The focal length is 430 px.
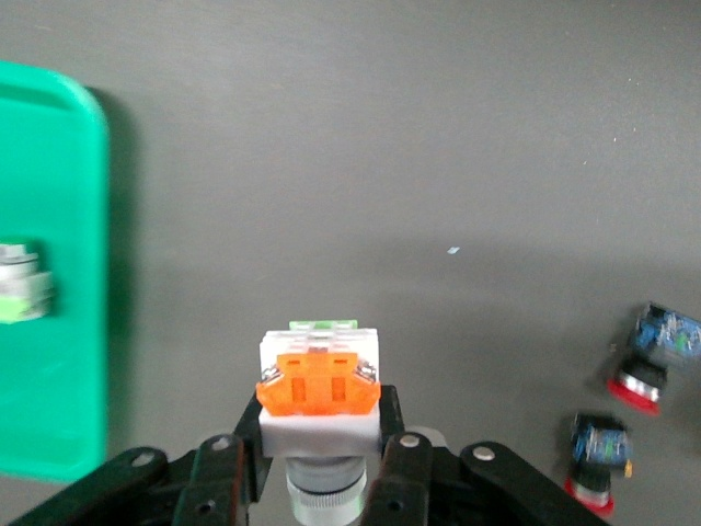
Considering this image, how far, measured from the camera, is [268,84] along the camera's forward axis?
0.296 metres

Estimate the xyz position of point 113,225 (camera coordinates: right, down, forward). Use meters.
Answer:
(-0.187, -0.033, 0.328)

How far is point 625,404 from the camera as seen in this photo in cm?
35.4

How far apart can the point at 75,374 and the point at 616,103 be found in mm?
475

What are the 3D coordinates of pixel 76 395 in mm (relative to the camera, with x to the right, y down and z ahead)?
(-243, 112, 368)

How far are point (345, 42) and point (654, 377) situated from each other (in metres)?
0.332

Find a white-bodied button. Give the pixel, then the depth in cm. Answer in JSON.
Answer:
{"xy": [320, 384], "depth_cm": 12.6}

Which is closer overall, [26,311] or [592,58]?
[592,58]

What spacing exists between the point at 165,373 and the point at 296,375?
0.926 feet

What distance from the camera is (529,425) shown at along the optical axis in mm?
363

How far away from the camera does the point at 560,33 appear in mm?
281

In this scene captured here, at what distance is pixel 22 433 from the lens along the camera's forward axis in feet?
1.237

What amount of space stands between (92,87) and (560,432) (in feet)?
1.507

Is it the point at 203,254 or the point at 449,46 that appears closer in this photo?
the point at 449,46

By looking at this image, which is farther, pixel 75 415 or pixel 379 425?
pixel 75 415

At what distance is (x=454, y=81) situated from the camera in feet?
0.956

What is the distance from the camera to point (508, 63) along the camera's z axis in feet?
0.941

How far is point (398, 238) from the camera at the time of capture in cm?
32.3
